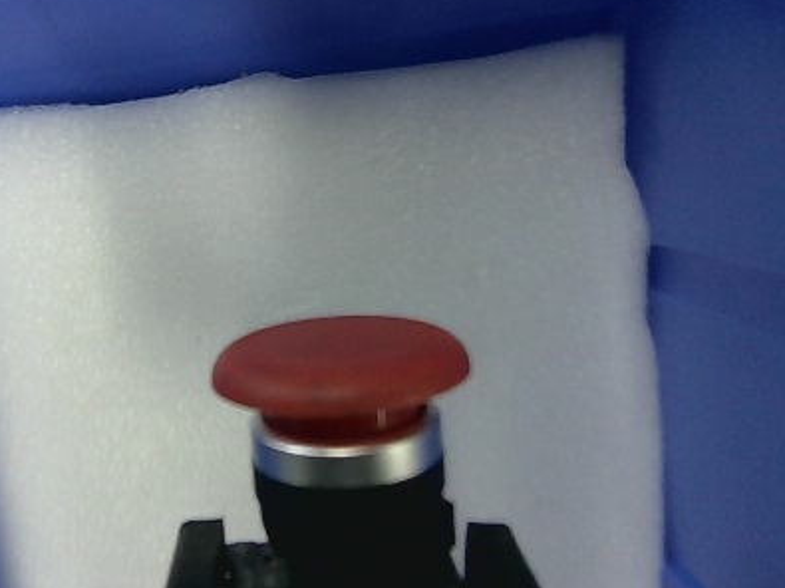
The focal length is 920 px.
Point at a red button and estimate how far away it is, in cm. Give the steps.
Position in the image: (340, 380)
Edges: (213, 380), (462, 380)
Span in the image = 462 - 213 = 249 px
Physical span ≈ 3.6 cm
Distance = focal length * physical span / span in the image = 920 * 3.6 / 249 = 13.3 cm
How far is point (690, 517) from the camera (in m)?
0.215
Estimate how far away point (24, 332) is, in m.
0.228
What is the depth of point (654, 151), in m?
0.210
